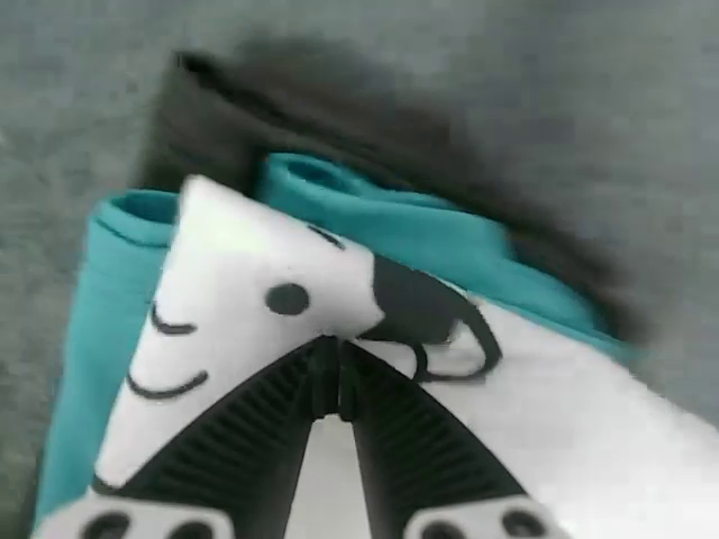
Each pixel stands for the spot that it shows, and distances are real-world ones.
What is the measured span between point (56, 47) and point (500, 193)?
0.137 m

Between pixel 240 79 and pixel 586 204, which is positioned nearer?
pixel 240 79

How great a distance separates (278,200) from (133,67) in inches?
2.10

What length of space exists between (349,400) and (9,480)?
0.370 feet

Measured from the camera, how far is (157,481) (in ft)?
0.268

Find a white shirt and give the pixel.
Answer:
(248,280)

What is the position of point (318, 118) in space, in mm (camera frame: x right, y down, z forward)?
(-16, -46, 153)

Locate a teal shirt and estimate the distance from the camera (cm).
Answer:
(417, 229), 14.6 cm

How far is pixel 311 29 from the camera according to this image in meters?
0.150

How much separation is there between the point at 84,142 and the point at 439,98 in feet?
0.344

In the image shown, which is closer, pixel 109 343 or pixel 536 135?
pixel 109 343

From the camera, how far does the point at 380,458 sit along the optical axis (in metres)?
0.093

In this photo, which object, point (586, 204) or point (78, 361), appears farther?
point (586, 204)

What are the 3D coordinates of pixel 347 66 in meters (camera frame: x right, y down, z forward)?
(-0.007, -0.062, 0.154)

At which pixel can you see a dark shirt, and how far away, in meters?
(282, 102), 0.151 meters

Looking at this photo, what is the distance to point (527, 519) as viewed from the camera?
77 mm

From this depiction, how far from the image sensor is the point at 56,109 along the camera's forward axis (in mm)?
137

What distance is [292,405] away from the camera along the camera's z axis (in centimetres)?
10.5

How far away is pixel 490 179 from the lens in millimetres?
170

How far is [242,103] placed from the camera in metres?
0.148
